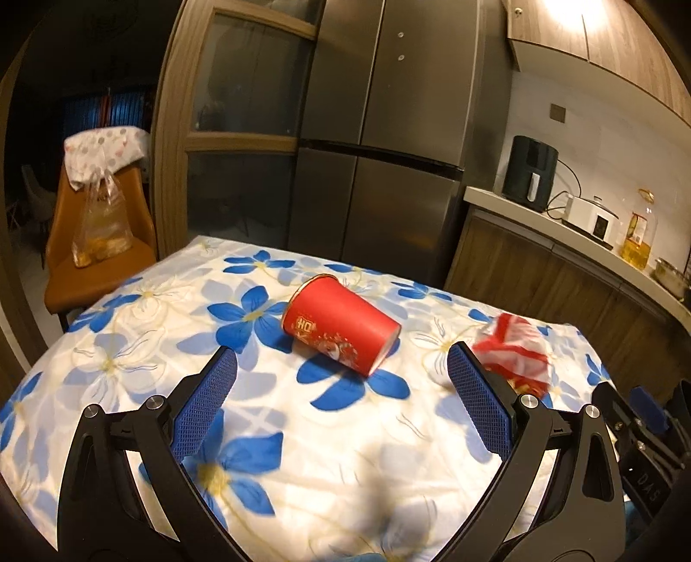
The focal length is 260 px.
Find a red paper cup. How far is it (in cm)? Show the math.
Position in the image: (324, 314)
Edges: (322, 353), (358, 295)
Apparent size = √((358 - 322)² + (353 - 295)²) = 68 px
Real size ≈ 5.7 cm
Distance = focal length · real size / apparent size = 260 · 5.7 / 68 = 21.8 cm
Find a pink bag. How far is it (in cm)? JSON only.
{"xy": [509, 348], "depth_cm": 17.6}
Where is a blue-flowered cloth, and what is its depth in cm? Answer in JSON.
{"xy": [318, 461], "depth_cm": 13.9}
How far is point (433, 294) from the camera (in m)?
0.388
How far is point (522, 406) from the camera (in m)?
0.061
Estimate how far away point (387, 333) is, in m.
0.201
